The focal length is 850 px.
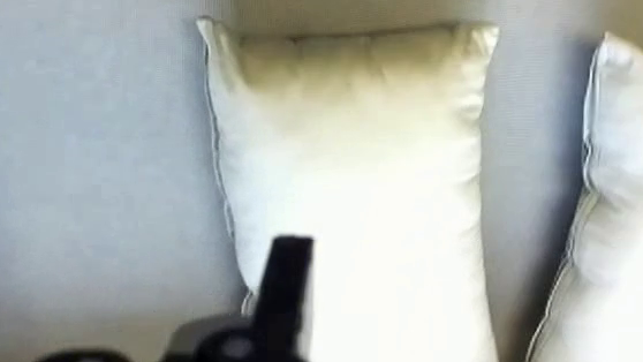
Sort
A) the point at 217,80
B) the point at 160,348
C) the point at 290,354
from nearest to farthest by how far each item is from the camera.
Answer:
the point at 290,354 < the point at 217,80 < the point at 160,348

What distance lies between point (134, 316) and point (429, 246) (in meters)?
0.347

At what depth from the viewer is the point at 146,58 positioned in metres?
0.844

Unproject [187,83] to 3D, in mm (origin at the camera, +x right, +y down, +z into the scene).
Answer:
(-133, -97, 855)

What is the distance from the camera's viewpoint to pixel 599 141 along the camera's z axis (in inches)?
32.02

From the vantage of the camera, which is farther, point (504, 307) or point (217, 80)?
point (504, 307)

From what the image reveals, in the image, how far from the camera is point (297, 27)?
33.26 inches

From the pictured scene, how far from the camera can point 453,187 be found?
79.4 cm

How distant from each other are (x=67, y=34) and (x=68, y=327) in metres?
0.322

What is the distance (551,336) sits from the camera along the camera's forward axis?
910mm

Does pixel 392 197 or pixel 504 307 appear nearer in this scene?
pixel 392 197

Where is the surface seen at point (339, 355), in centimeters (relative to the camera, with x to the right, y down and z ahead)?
(1.8, 17.4, 83.9)

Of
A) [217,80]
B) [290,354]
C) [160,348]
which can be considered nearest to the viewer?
[290,354]

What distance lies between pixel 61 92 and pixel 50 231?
150 mm

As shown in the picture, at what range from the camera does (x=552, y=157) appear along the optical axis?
2.965 ft

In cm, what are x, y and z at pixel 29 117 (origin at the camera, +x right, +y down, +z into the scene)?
(-28.9, -6.3, 85.9)

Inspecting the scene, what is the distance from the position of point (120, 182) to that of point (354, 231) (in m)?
0.261

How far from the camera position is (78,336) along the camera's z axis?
3.091 feet

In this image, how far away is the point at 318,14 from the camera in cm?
84.1

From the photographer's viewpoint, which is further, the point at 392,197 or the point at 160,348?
the point at 160,348

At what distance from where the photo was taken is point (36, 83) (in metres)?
0.848

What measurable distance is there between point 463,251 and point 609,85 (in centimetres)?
21.0

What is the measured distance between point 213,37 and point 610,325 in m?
0.491
